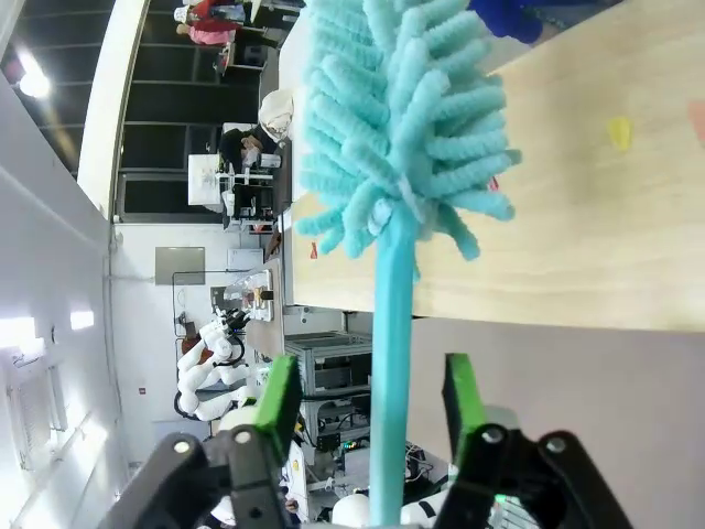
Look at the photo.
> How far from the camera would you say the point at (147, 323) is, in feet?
18.9
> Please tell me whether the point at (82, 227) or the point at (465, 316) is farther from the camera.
point at (82, 227)
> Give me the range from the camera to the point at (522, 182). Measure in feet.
0.9
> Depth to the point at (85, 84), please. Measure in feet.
15.0
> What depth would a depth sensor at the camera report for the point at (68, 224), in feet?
11.8
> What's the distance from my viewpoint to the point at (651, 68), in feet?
0.5
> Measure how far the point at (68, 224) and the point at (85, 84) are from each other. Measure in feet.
8.8
